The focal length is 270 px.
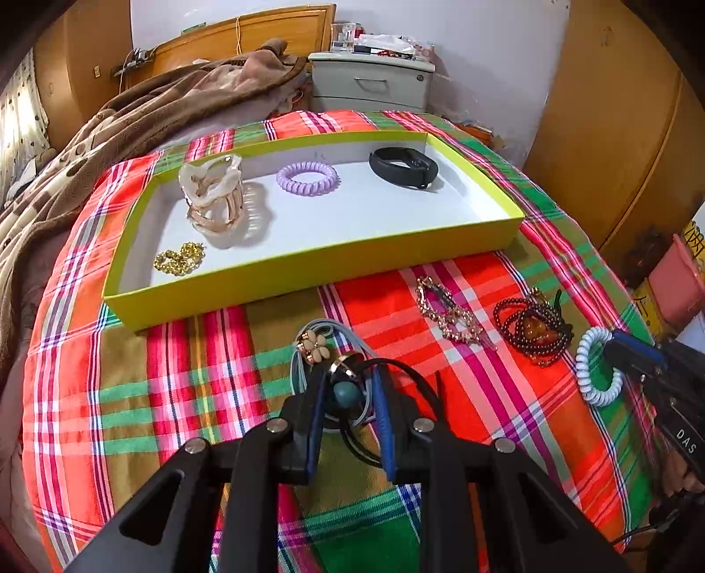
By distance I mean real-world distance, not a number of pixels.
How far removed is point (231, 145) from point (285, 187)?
0.136 meters

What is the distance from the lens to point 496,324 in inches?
5.87

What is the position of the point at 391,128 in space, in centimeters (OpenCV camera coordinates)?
(5.7, -23.8, 30.9)

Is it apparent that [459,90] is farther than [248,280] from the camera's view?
Yes

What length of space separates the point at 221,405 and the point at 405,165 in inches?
10.30

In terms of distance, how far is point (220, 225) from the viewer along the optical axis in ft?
0.523

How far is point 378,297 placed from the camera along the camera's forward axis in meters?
0.155

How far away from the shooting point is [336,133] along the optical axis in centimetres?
21.9

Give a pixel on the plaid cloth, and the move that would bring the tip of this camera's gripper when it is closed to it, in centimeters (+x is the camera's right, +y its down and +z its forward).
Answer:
[176, 374], offset (-9.1, 0.3, -1.1)

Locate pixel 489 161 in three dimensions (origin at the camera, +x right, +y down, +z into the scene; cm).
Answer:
(18.1, -18.2, 28.0)

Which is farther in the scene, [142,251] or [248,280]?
[142,251]

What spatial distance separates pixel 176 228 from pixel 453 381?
223mm

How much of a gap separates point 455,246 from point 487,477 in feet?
0.448

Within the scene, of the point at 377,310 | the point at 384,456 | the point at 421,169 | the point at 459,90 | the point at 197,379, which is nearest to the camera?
the point at 384,456

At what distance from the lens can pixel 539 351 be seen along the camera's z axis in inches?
5.39

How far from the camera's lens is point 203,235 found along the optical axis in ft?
0.571

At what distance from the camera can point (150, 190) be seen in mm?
175

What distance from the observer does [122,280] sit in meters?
0.125

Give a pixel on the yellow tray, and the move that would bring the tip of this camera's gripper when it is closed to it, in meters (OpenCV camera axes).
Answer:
(308, 268), offset (-0.020, -0.053, 0.006)
